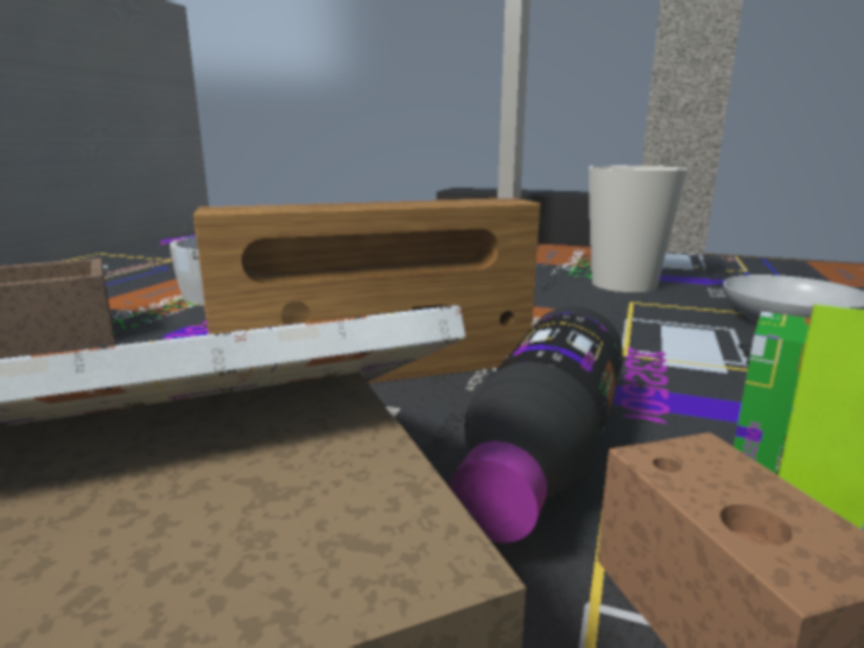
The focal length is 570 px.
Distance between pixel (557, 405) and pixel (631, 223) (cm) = 36.0
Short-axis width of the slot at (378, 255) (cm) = 2.5
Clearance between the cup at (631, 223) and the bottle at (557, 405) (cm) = 24.8
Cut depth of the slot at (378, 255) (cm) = 2.7
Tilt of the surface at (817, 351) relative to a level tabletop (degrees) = 73
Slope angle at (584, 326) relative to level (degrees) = 19
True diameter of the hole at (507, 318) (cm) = 1.0
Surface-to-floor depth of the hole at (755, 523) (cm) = 0.9
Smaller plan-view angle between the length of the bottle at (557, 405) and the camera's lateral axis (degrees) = 67
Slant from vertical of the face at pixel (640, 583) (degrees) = 0
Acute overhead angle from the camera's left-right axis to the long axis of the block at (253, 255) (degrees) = 17
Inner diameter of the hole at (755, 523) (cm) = 1.7
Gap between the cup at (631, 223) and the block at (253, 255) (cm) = 18.5
